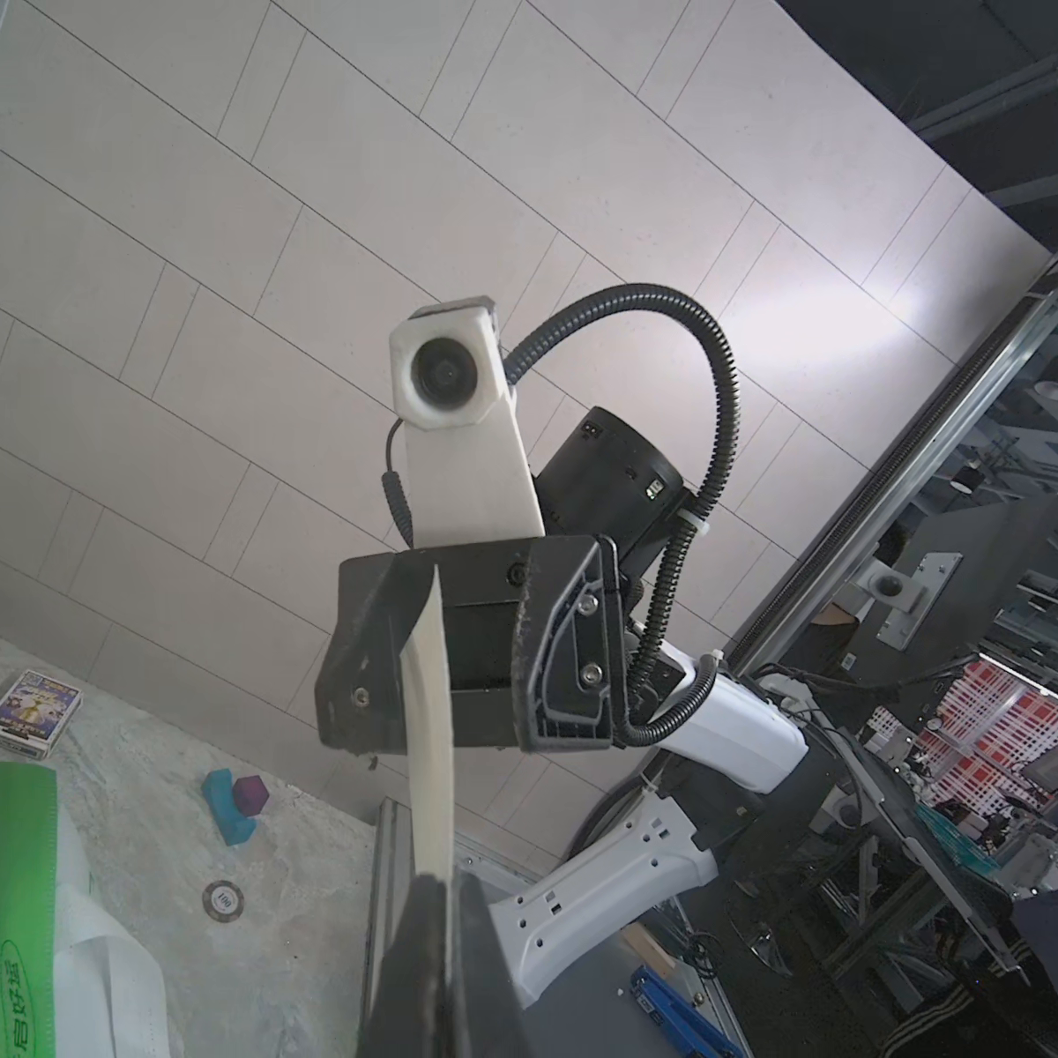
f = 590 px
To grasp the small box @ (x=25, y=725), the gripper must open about 2.6 inches.
